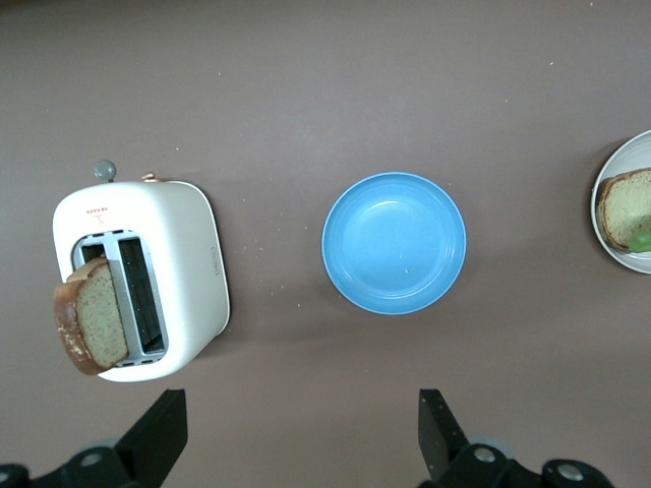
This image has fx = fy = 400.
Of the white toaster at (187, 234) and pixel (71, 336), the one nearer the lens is pixel (71, 336).
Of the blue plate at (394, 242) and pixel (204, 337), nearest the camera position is pixel (204, 337).
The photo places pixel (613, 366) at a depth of 58.0 centimetres.
